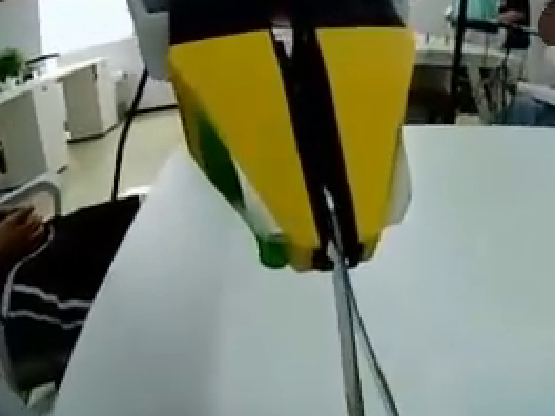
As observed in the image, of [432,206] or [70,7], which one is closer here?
[432,206]

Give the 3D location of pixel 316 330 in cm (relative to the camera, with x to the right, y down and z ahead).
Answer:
(2.3, 7.5, 26.5)

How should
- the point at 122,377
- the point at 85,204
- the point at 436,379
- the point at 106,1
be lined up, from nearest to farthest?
the point at 436,379
the point at 122,377
the point at 85,204
the point at 106,1

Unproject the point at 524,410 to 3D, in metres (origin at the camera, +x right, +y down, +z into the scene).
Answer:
(0.122, 0.103, 0.183)

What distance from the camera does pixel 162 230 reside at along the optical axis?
413mm

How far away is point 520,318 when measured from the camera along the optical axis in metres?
0.25

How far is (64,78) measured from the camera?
357.3 cm

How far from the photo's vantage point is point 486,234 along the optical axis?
34.9 centimetres

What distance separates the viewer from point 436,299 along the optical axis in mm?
278

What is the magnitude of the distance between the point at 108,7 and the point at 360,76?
15.309 feet

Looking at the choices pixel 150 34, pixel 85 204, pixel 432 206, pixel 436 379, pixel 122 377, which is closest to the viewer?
pixel 150 34

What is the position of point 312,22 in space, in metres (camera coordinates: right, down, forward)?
(0.006, -0.043, 0.097)

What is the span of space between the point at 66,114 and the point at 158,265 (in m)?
4.01

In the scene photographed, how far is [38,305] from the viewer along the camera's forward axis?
0.68 m

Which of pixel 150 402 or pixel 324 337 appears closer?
pixel 150 402

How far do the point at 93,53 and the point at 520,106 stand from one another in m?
3.94

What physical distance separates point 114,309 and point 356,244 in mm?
276

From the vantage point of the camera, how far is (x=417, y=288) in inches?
11.48

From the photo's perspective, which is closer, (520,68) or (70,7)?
(520,68)

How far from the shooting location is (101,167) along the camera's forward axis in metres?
3.04

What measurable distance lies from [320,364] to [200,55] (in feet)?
0.64

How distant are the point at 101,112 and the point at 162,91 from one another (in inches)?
28.16

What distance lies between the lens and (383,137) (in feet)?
0.27
